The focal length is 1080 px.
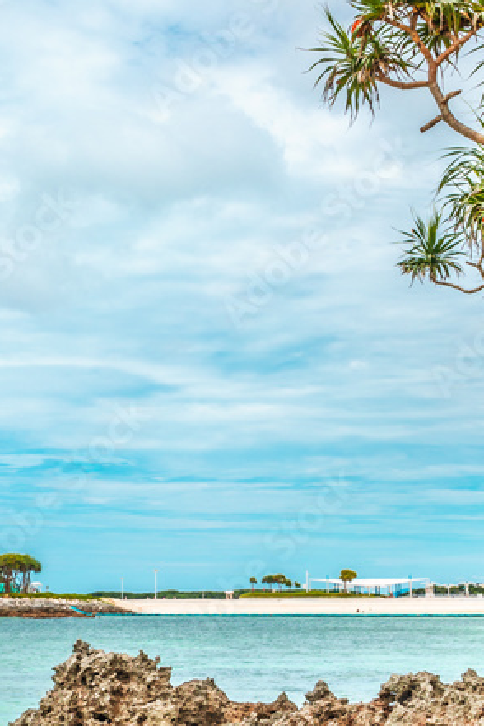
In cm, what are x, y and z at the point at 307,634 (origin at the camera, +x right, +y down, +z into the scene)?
(318, 1381, 5696)

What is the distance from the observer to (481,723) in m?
4.52

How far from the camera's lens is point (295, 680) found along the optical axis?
25.5 meters

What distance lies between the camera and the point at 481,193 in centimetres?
887

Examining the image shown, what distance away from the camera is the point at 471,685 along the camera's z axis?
16.1ft

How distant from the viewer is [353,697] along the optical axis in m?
21.3

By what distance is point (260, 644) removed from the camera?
4552 cm

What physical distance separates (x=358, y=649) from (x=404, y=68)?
3635 cm

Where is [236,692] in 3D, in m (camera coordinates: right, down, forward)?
(-0.17, 6.35, 21.52)

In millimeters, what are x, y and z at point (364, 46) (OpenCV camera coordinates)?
(848, -2211, 7529)

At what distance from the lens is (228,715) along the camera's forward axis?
543 centimetres

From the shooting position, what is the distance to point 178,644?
4416 centimetres

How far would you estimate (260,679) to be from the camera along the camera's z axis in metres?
25.5
